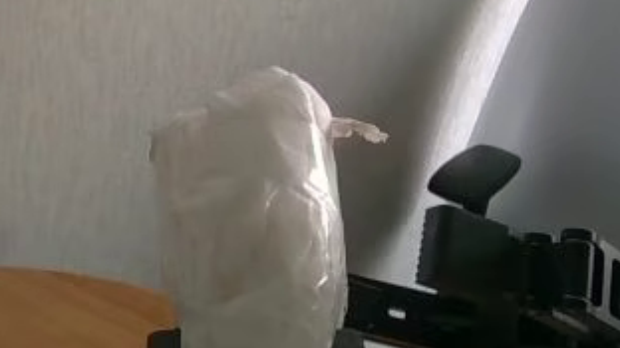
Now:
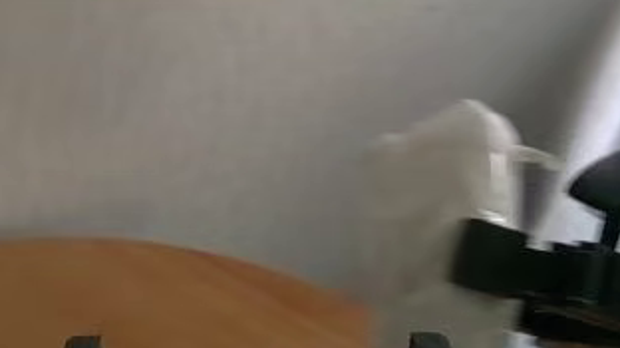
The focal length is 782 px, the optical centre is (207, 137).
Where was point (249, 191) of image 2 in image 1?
[117, 207]
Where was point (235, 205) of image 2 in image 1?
[104, 222]
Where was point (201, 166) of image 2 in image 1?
[65, 185]
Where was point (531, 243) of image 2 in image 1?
moved
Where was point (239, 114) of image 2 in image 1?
[101, 130]
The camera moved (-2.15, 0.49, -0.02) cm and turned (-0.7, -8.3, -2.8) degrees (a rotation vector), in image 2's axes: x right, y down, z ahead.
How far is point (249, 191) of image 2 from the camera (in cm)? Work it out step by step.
Match in image 1: (117, 207)
Lens distortion: small
Without the rotation = (117, 207) rotated by (0.7, 8.3, 2.8) degrees = (228, 195)
Disparity in x = 228 - 249 = -21 px
Pixels from centre = 228 - 207 = 21 px
Depth = (focal length * move right - pixels from centre * move ahead) / disparity = (782 * (-2.15) - 21 * (-0.02)) / (-21) = (-1681.3 - (-0.42)) / (-21) = -1680.88 / (-21) = 80.0 cm
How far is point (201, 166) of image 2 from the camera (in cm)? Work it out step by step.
Match in image 1: (65, 185)
Lens distortion: small
Without the rotation = (65, 185) rotated by (0.7, 8.3, 2.8) degrees = (178, 171)
Disparity in x = 178 - 201 = -23 px
Pixels from centre = 178 - 207 = -29 px
Depth = (focal length * move right - pixels from centre * move ahead) / disparity = (782 * (-2.15) - (-29) * (-0.02)) / (-23) = (-1681.3 - 0.58) / (-23) = -1681.88 / (-23) = 73.1 cm
